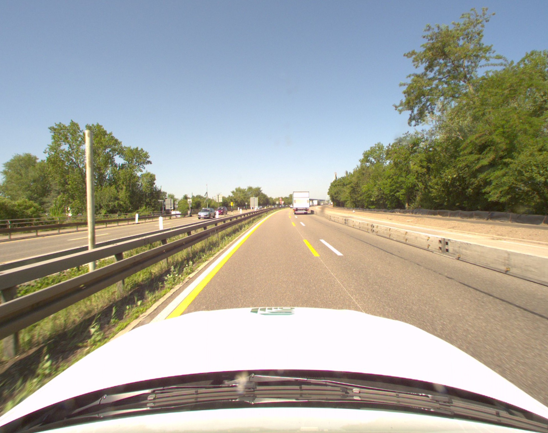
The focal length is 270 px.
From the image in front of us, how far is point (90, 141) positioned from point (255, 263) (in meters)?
4.84

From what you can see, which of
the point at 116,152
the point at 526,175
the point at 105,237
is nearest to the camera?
the point at 526,175

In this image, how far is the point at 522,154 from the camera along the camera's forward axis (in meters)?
15.3

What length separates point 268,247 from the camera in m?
9.73

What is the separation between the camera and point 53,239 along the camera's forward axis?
1754cm

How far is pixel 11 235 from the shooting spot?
21025 millimetres

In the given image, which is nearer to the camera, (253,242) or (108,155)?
(253,242)

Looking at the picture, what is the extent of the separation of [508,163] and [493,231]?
954 cm

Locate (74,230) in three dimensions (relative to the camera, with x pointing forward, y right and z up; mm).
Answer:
(24821, -18516, -1232)

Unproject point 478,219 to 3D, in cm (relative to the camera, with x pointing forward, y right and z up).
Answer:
(1764, 1306, -20)

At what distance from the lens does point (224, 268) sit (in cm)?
657

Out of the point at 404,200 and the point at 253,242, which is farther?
the point at 404,200

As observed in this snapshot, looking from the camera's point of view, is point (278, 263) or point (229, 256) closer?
point (278, 263)

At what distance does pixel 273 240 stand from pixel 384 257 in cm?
500

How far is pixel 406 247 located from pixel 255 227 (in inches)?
409

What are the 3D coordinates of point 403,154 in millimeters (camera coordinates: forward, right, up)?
(32185, 15329, 7321)

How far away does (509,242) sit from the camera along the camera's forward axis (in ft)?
34.1

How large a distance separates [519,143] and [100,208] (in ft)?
164

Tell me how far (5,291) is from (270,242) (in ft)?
28.1

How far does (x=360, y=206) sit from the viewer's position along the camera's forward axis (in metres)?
57.8

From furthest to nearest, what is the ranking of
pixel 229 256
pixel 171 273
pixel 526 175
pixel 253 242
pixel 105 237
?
pixel 105 237 > pixel 526 175 > pixel 253 242 > pixel 229 256 > pixel 171 273

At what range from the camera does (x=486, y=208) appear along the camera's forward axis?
22425mm

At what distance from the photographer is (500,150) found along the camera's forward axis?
18.0 m
